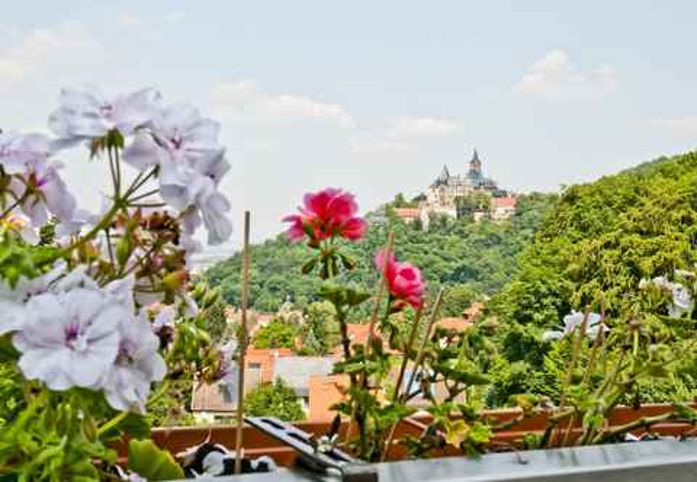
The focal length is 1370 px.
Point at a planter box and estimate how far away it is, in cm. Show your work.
Pixel: (286, 456)
Edges: (121, 447), (691, 426)
Apparent span = sqrt((691 - 121)^2 + (447 - 426)^2) = 570 px
True span: about 70.0 cm
Distance from the camera = focal length * true span / apparent span = 1370 * 70.0 / 570 = 168.2 cm
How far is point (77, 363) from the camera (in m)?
1.255
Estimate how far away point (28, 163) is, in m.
1.395
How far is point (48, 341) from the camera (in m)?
1.269
